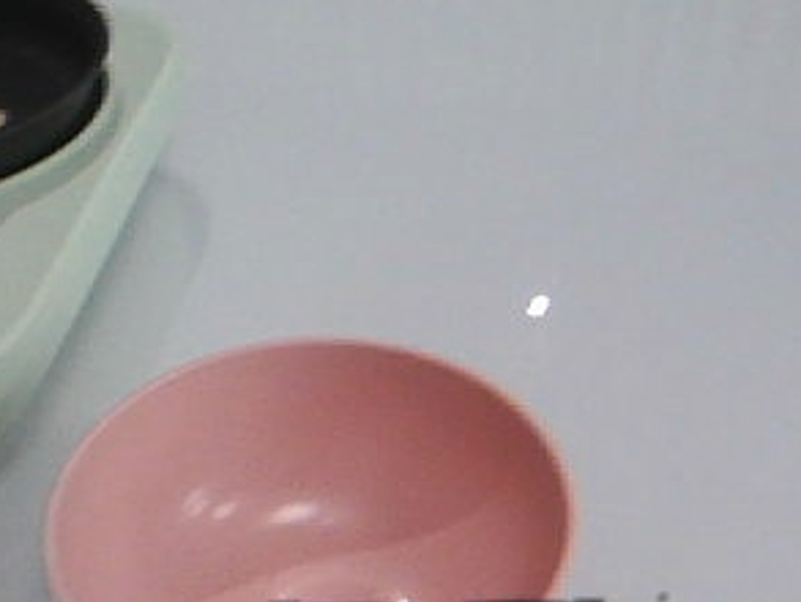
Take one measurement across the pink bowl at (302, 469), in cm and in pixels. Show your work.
True size ≈ 13.5 cm
Edge pixels: (47, 567), (562, 466)
Size in the image = √((562 − 47)² + (567 − 466)²) = 525 px
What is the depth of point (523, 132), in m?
0.623
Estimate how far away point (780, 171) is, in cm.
60.3
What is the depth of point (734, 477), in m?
0.442
